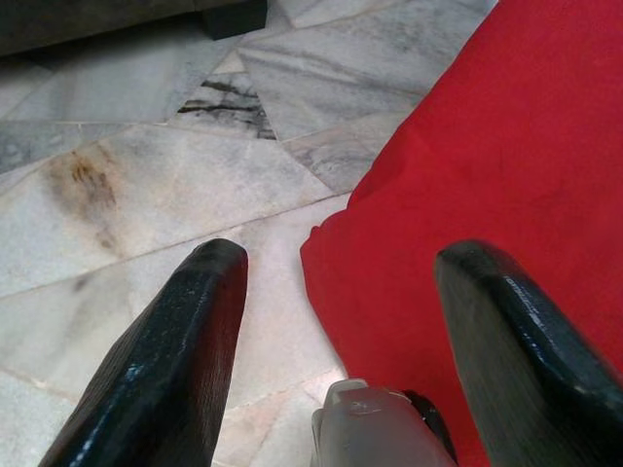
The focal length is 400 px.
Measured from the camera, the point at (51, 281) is 0.585m away.
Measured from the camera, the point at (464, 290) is 0.084m away.
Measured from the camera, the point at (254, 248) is 0.610m away.
